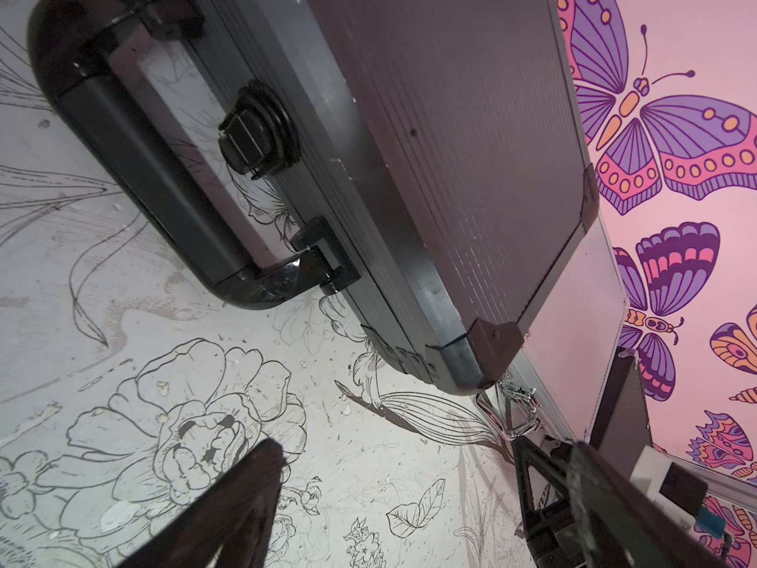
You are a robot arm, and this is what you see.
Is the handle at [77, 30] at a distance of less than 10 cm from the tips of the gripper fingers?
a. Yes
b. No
b. No
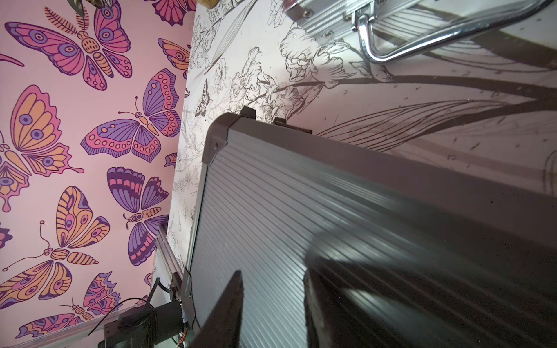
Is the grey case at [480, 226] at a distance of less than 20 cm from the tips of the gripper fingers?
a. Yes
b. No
a. Yes
